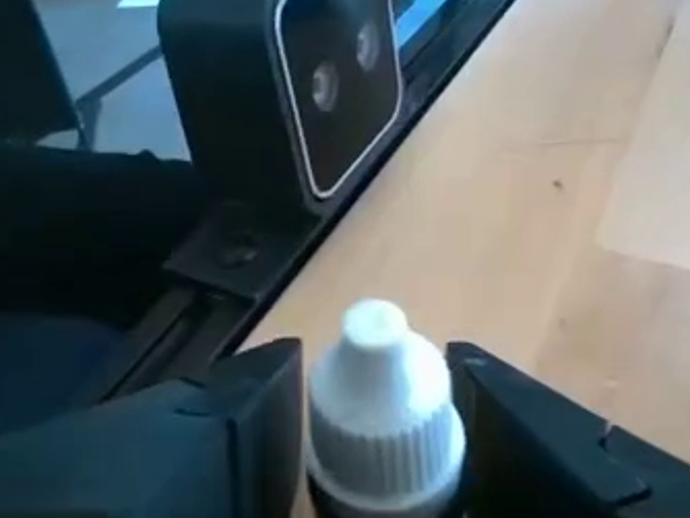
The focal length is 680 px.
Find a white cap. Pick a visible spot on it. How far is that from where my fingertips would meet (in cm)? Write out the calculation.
Where the fingertips would meet: at (385, 370), depth ~ 10.9 cm
White cap: at (385, 446), depth ~ 6.5 cm
Ahead = object depth - fingertip depth = 6.5 - 10.9 = -4.4 cm
Right of the fingertips ~ -0.4 cm
Down from the fingertips ~ 0.0 cm
Distance = sqrt(ahead**2 + right**2 + down**2) = sqrt((-4.4)**2 + (-0.4)**2 + 0.0**2) = 4.4 cm
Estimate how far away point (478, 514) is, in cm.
9.0
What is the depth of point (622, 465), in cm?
6.6
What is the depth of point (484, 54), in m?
0.201
